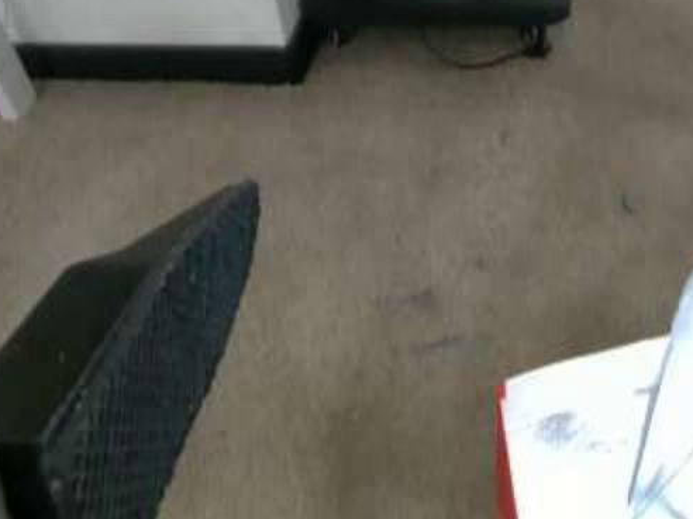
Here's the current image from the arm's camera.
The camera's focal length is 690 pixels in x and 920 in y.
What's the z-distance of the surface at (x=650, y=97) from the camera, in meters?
0.886 m
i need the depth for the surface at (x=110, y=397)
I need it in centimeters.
8.1 cm
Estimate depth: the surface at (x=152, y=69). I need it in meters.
1.098 m
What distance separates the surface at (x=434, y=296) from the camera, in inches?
30.0 in
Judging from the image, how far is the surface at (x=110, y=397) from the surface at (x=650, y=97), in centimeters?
93.8 cm
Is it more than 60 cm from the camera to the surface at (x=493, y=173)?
yes
